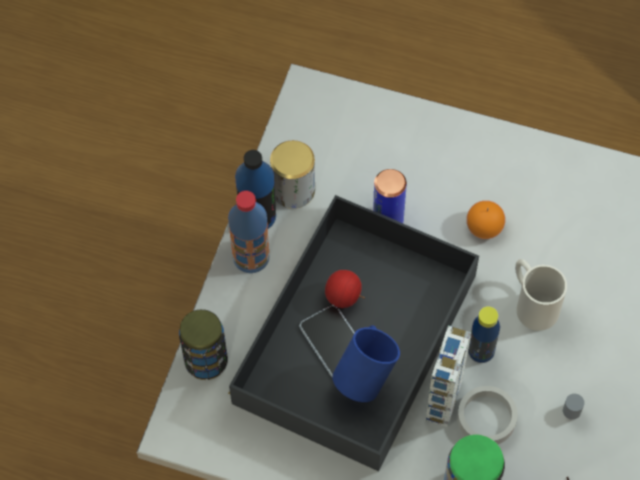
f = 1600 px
Input: Is the cylinder @ (573, 406) out past 1 meter from the camera? Answer yes or no.
Output: yes
Input: I want to know how far the can @ (390, 194) is from the camera.
Output: 2.59 meters
Input: What is the distance between the camera and the surface at (312, 179)?
Output: 2.68 meters
Input: which one is more distant the surface at (163, 364) or the surface at (233, 347)
Output: the surface at (163, 364)
Input: From where this photo was taken, how far away is the bottle @ (484, 335)?
Output: 2.51 meters
Input: Is the camera closer to the surface at (461, 364) than to the surface at (69, 267)? Answer yes or no.
Output: yes
Input: Please tell me the depth of the surface at (140, 138) as seen from the camera.
Output: 3.55 meters
Input: In this picture, how far from the camera is the surface at (27, 257)?
Output: 3.41 meters
